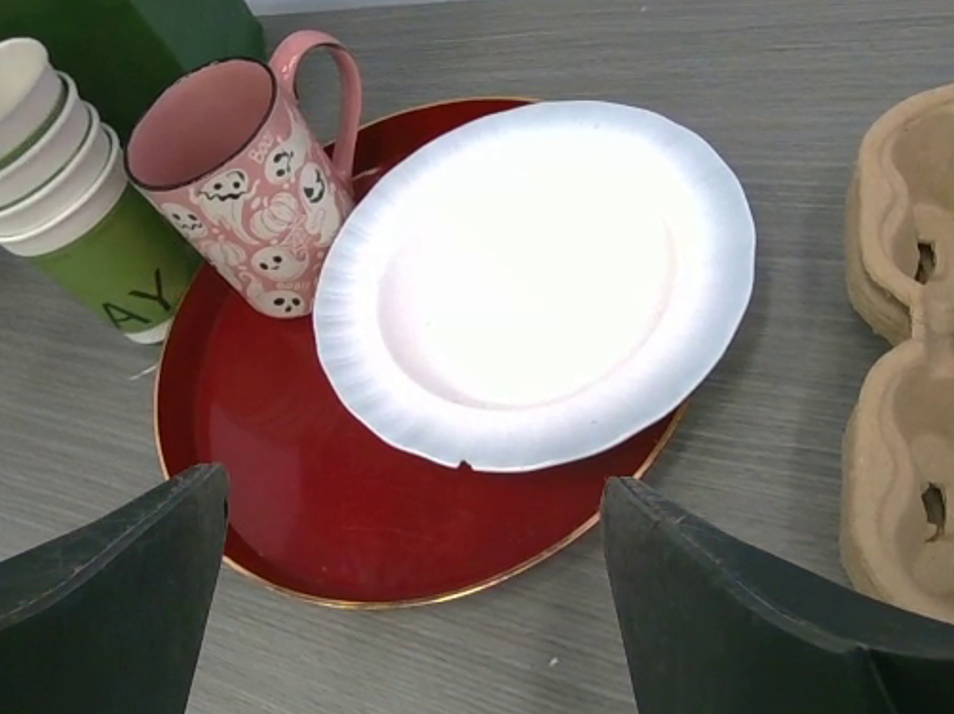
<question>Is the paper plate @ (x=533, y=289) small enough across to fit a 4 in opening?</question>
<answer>No.</answer>
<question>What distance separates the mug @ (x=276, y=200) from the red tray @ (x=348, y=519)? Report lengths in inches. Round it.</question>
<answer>6 in.</answer>
